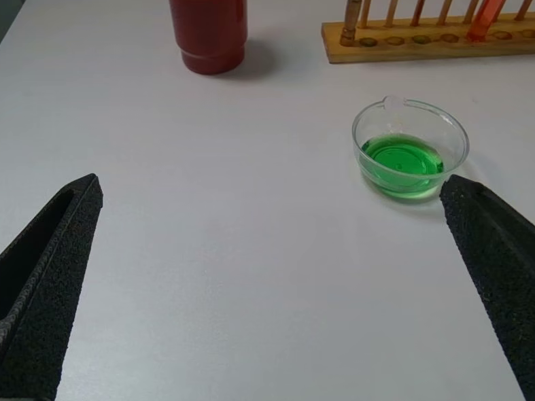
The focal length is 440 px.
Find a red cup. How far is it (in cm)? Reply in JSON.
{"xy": [208, 15], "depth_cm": 41.8}
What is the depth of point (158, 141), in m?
0.41
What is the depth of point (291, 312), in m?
0.30
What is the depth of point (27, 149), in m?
0.41
